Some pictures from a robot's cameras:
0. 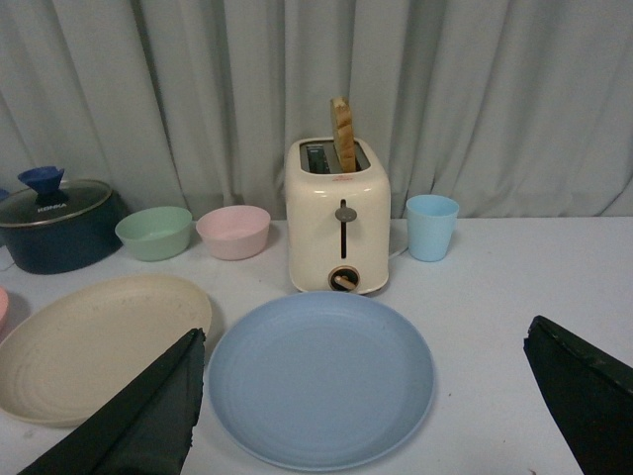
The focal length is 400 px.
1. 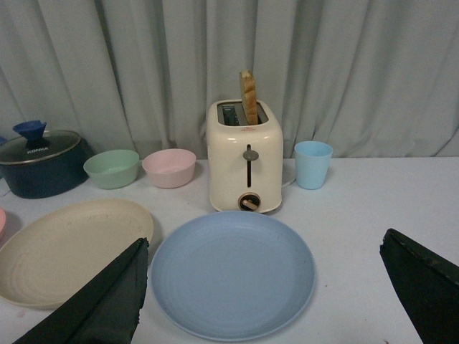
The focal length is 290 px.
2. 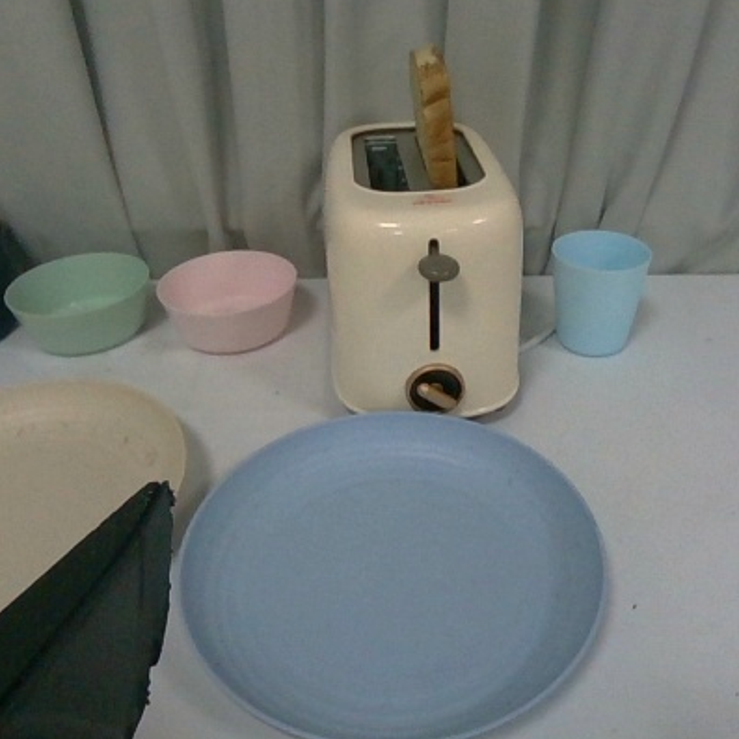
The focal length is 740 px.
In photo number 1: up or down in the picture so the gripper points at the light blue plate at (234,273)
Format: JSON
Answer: {"estimate": "down"}
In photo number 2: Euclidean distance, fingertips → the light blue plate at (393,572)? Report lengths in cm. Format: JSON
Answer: {"estimate_cm": 33.0}
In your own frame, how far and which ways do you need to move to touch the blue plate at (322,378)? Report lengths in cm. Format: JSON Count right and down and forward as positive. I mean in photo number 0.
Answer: {"right_cm": -0.2, "down_cm": 25.6, "forward_cm": 20.6}
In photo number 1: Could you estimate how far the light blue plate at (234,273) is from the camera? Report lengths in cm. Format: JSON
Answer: {"estimate_cm": 40.8}
